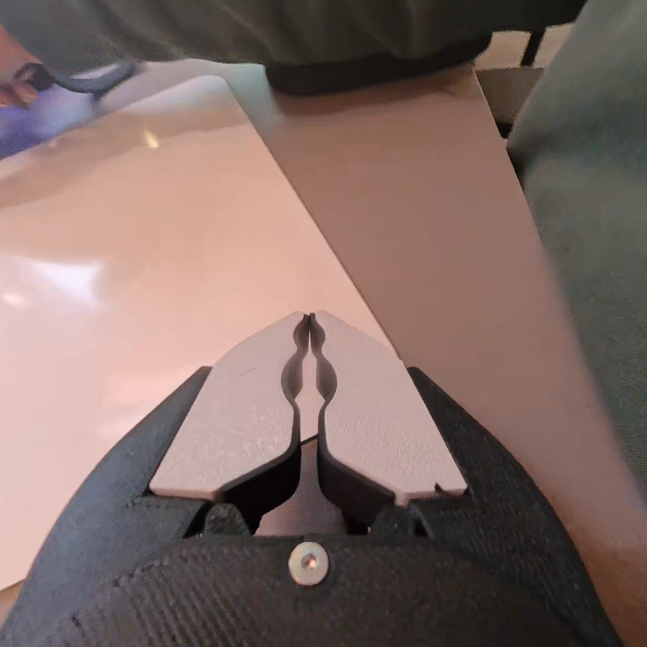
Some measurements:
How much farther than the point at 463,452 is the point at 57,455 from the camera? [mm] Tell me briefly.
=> It's 91 mm deeper.
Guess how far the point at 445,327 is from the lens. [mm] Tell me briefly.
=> It's about 175 mm away.
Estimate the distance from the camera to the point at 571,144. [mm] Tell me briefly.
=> It's 175 mm away.
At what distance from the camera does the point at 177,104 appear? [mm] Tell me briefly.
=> That's 287 mm.
